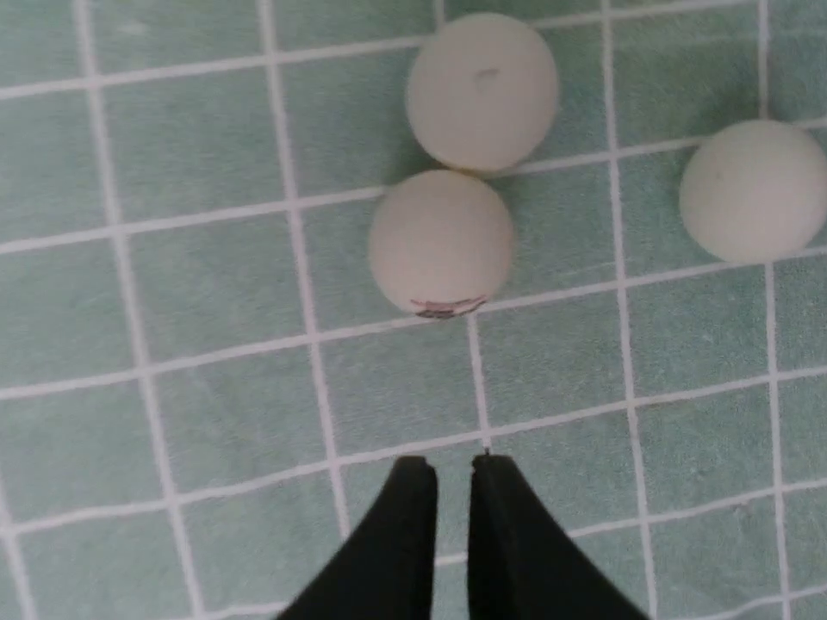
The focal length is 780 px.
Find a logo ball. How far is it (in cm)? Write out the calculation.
Pixel: (440, 243)
Opposite edges: (437, 317), (444, 170)
Size in the image = sqrt((444 - 437)^2 + (317 - 170)^2) = 147 px
Physical size ≈ 4.1 cm
Depth = focal length * physical size / size in the image = 780 * 4.1 / 147 = 21.8 cm
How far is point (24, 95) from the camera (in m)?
0.220
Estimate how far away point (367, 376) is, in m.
0.243
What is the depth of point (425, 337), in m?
0.243
